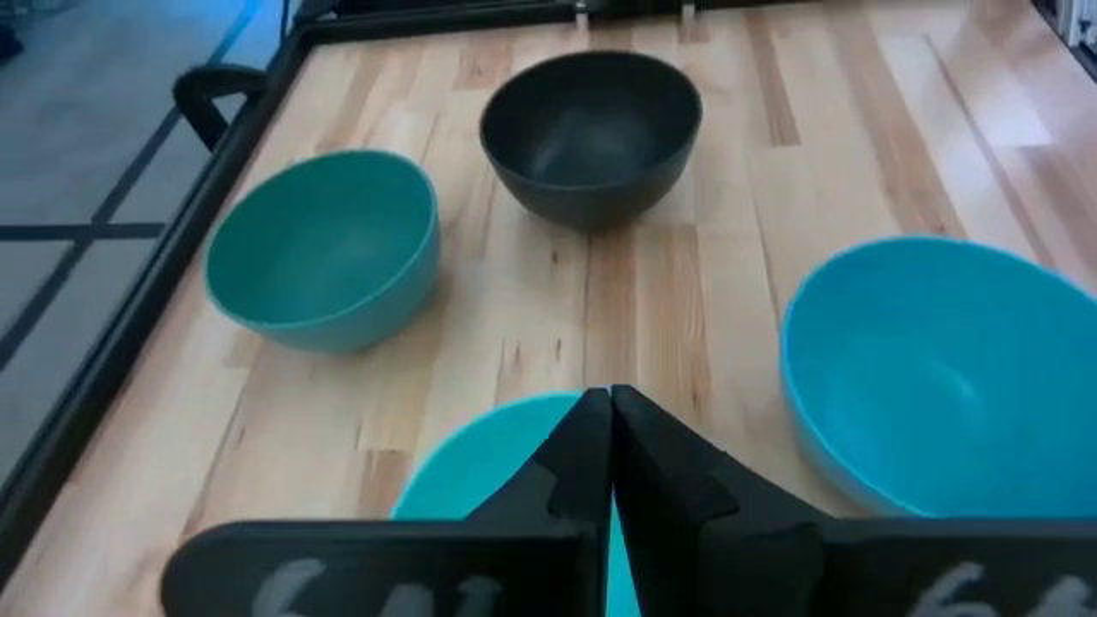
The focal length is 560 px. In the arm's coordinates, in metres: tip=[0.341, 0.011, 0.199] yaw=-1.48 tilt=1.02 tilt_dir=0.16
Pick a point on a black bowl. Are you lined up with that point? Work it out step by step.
Black bowl: pixel (592, 119)
Spot straight below the gripper: (623, 613)
Offset right in the picture ≈ 0.002 m
Offset up in the picture ≈ 0.333 m
Picture right, in the arm's axes = (cos(yaw), sin(yaw)) = (cos(-1.48), sin(-1.48)) = (0.091, -0.996)
Picture up, in the arm's axes = (-sin(yaw), cos(yaw)) = (0.996, 0.091)
Move = offset right * picture right + offset up * picture up = 0.002 * (0.091, -0.996) + 0.333 * (0.996, 0.091) = (0.332, 0.028) m
Target = tip + move = (0.341, 0.011) + (0.332, 0.028) = (0.673, 0.039) m
Length of the move = sqrt(0.332^2 + 0.028^2) = 0.333 m
Lined up (within 0.02 m)? 0.333 >= 0.02, so no
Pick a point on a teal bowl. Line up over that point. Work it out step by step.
Teal bowl: pixel (321, 256)
Spot straight below the gripper: (623, 613)
Offset right in the picture ≈ -0.202 m
Offset up in the picture ≈ 0.232 m
Picture right, in the arm's axes = (cos(yaw), sin(yaw)) = (cos(-1.48), sin(-1.48)) = (0.091, -0.996)
Picture up, in the arm's axes = (-sin(yaw), cos(yaw)) = (0.996, 0.091)
Move = offset right * picture right + offset up * picture up = -0.202 * (0.091, -0.996) + 0.232 * (0.996, 0.091) = (0.213, 0.222) m
Target = tip + move = (0.341, 0.011) + (0.213, 0.222) = (0.554, 0.233) m
Length of the move = sqrt(0.213^2 + 0.222^2) = 0.308 m
Lined up before the move (within 0.02 m)? 0.308 >= 0.02, so no
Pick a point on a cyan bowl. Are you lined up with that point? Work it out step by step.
Cyan bowl: pixel (938, 335)
Spot straight below the gripper: (623, 613)
Offset right in the picture ≈ 0.182 m
Offset up in the picture ≈ 0.125 m
Picture right, in the arm's axes = (cos(yaw), sin(yaw)) = (cos(-1.48), sin(-1.48)) = (0.091, -0.996)
Picture up, in the arm's axes = (-sin(yaw), cos(yaw)) = (0.996, 0.091)
Move = offset right * picture right + offset up * picture up = 0.182 * (0.091, -0.996) + 0.125 * (0.996, 0.091) = (0.141, -0.170) m
Target = tip + move = (0.341, 0.011) + (0.141, -0.170) = (0.482, -0.159) m
Length of the move = sqrt(0.141^2 + (-0.170)^2) = 0.221 m
Lined up (within 0.02 m)? 0.221 >= 0.02, so no
